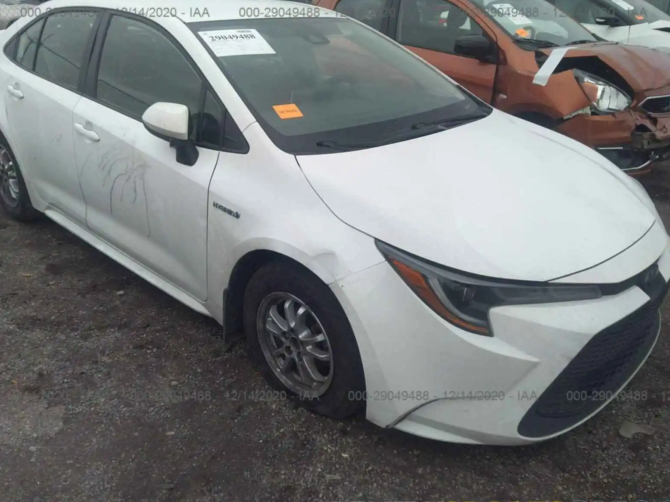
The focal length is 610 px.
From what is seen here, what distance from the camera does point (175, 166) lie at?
9.22 ft

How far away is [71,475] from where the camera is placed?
2327 millimetres

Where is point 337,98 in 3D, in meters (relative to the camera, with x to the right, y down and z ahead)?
(0.01, -0.75, 2.95)

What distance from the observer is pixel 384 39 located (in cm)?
373

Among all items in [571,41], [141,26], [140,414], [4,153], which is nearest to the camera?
[140,414]

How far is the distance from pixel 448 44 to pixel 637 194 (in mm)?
3049

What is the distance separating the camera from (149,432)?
8.35 ft

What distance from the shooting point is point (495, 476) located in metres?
2.34

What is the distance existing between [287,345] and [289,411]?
12.2 inches

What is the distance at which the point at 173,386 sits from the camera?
2.82 m

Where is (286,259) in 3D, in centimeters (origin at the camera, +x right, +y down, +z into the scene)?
(-19, 3, 242)

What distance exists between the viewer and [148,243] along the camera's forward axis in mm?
3102

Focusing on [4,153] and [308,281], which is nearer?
[308,281]

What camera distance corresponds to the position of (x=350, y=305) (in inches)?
85.9

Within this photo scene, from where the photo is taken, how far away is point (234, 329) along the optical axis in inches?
111

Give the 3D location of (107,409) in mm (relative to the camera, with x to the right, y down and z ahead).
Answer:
(-992, 691, 2670)

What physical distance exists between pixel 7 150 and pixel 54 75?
0.79m

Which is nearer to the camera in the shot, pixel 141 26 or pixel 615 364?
pixel 615 364

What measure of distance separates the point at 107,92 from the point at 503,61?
3178 mm

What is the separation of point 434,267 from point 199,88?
1442 mm

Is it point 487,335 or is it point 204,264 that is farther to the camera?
point 204,264

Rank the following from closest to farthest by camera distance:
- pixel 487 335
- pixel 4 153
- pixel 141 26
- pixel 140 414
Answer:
pixel 487 335, pixel 140 414, pixel 141 26, pixel 4 153

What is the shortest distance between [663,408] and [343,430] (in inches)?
56.2
